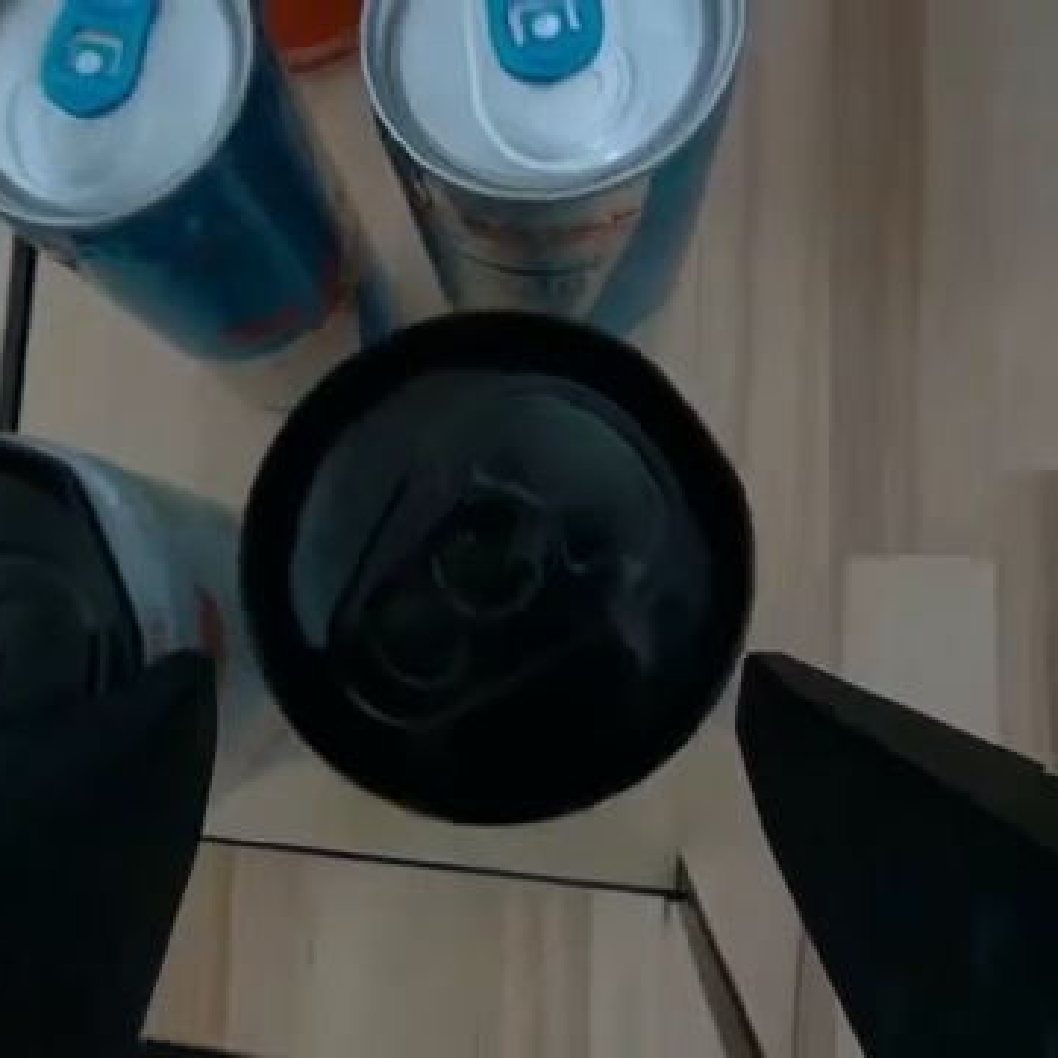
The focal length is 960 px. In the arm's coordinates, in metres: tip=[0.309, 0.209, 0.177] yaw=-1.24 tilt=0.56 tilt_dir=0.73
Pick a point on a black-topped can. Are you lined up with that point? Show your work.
Black-topped can: at (501, 515)
Where the gripper would land: (594, 695)
Gap right in the picture ≈ 0.000 m
Gap up in the picture ≈ 0.022 m
Picture right, in the arm's axes = (cos(yaw), sin(yaw)) = (cos(-1.24), sin(-1.24)) = (0.325, -0.946)
Picture up, in the arm's axes = (-sin(yaw), cos(yaw)) = (0.946, 0.325)
Move = gap right × picture right + gap up × picture up = 0.000 × (0.325, -0.946) + 0.022 × (0.946, 0.325) = (0.021, 0.007) m
Goal = tip + move = (0.309, 0.209) + (0.021, 0.007) = (0.330, 0.216) m
Distance to move = √(0.021² + 0.007²) = 0.022 m
Lined up (within 0.02 m)? 0.022 ≥ 0.02, so no
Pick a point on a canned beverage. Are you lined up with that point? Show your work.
Canned beverage: at (116, 119)
Where the gripper would land: (594, 695)
Gap right in the picture ≈ -0.055 m
Gap up in the picture ≈ 0.083 m
Picture right, in the arm's axes = (cos(yaw), sin(yaw)) = (cos(-1.24), sin(-1.24)) = (0.325, -0.946)
Picture up, in the arm's axes = (-sin(yaw), cos(yaw)) = (0.946, 0.325)
Move = gap right × picture right + gap up × picture up = -0.055 × (0.325, -0.946) + 0.083 × (0.946, 0.325) = (0.061, 0.079) m
Goal = tip + move = (0.309, 0.209) + (0.061, 0.079) = (0.370, 0.288) m
Distance to move = √(0.061² + 0.079²) = 0.100 m
Lined up (within 0.02 m)? 0.100 ≥ 0.02, so no
